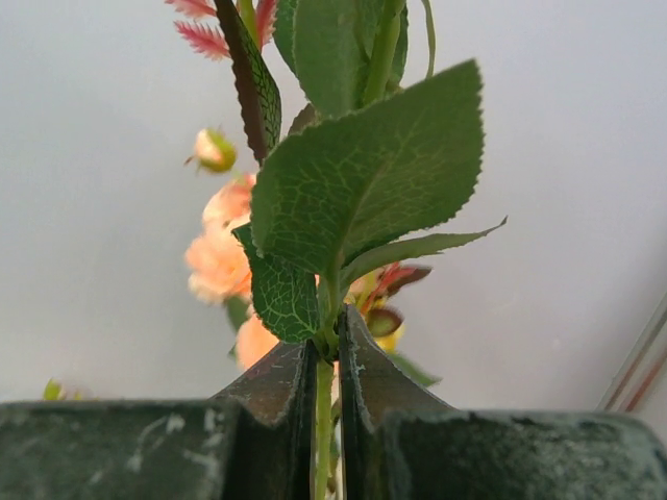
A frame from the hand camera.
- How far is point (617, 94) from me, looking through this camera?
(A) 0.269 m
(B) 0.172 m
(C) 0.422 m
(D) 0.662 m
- C
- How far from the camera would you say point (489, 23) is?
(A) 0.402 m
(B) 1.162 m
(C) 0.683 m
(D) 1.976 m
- A
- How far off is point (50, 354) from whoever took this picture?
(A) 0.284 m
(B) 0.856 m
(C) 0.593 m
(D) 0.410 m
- C
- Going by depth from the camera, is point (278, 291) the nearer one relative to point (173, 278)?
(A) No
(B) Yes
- B
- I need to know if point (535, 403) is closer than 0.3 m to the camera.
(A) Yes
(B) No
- B
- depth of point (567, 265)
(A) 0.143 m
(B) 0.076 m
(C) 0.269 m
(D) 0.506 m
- D
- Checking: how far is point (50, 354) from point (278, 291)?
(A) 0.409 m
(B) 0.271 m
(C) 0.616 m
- C
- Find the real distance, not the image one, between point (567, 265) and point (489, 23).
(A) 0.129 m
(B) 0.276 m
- B
